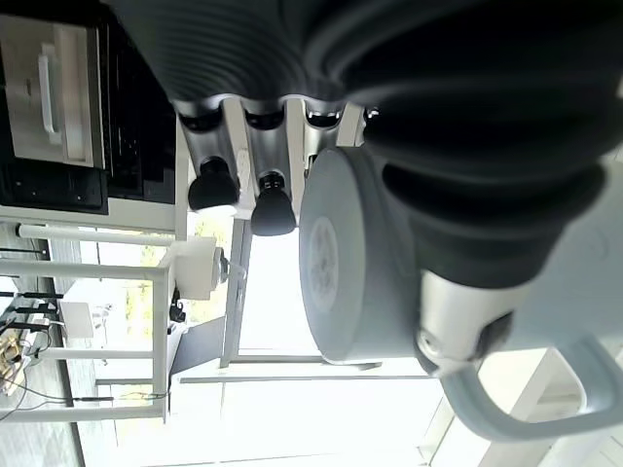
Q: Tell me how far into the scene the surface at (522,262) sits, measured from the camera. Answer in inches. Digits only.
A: 2.3
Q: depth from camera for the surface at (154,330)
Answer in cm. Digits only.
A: 109.1
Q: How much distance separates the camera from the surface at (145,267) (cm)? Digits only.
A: 103.6
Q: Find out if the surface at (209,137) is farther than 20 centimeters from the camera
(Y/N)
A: N.
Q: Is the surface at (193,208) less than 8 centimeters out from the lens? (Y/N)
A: N.
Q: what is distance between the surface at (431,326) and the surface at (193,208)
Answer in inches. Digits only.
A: 4.2
